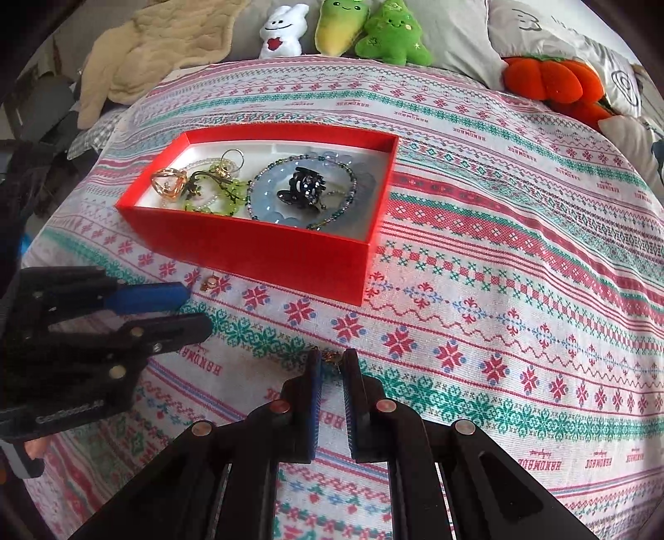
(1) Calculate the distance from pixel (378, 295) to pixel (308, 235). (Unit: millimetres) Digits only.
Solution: 62
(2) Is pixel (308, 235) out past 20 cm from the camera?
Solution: no
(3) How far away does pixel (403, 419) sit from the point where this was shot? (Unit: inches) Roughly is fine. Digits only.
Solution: 3
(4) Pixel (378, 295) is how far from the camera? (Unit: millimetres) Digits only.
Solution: 145
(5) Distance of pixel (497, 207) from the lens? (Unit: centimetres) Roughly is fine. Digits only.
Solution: 16
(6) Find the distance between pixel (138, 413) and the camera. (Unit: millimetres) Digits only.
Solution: 107
